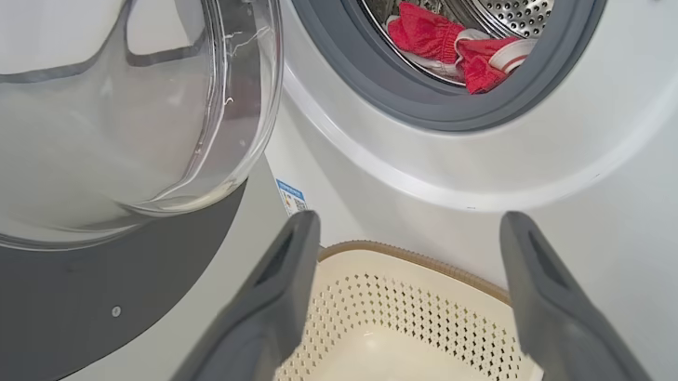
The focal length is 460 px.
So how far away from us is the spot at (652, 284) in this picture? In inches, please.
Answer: Close to 12.2 inches.
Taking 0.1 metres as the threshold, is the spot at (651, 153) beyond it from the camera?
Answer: yep
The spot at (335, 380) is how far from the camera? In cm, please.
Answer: Around 54.7 centimetres.
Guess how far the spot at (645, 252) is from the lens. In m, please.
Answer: Close to 0.299 metres.
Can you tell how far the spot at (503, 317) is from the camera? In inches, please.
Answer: It's about 17.1 inches away.
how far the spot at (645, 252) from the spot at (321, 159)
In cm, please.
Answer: That's roughly 34.8 centimetres.
